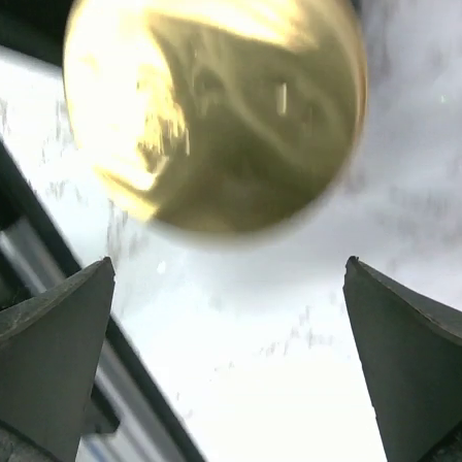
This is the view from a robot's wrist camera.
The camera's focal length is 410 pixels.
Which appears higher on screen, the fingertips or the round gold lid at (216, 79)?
the round gold lid at (216, 79)
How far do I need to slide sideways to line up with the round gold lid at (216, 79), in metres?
left by 0.002 m
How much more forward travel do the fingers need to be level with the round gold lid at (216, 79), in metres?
0.010 m
